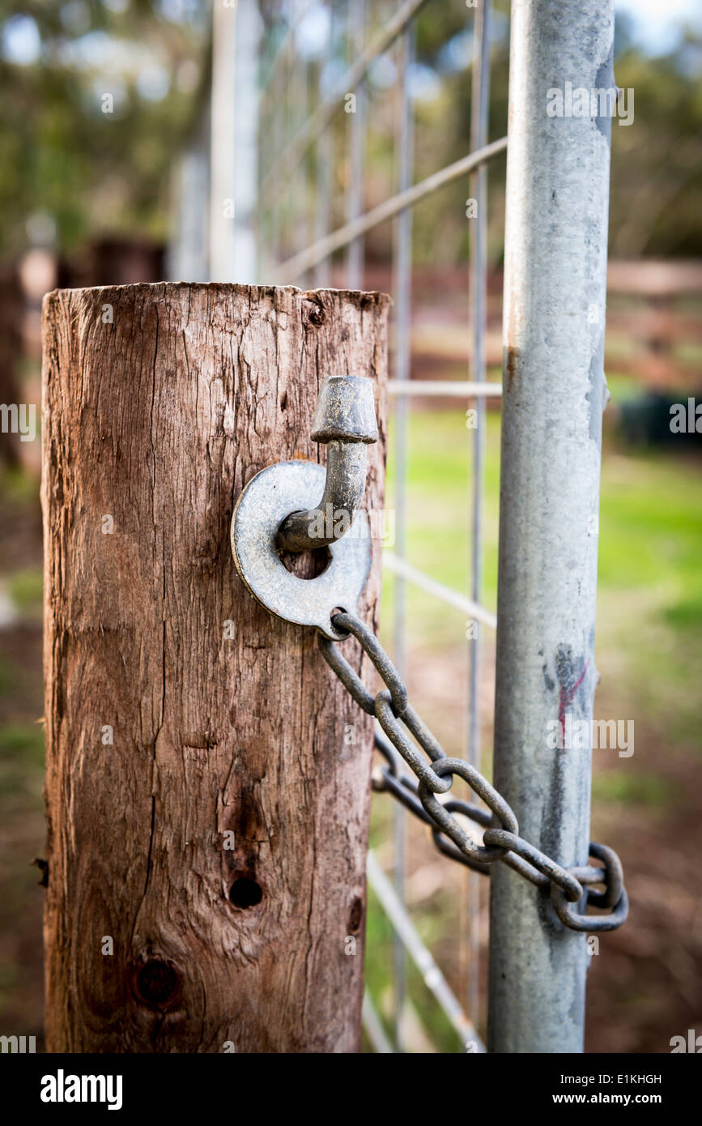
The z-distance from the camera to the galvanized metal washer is 19 inches.
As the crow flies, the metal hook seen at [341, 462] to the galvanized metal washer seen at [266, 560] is 2 inches.
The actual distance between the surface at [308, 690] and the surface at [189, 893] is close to 4 inches.
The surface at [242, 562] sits 19 inches from the camera.
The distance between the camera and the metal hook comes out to 19 inches.
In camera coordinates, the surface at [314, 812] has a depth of 21 inches.
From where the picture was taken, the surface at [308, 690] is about 20 inches away.
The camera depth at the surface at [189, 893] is 20 inches.
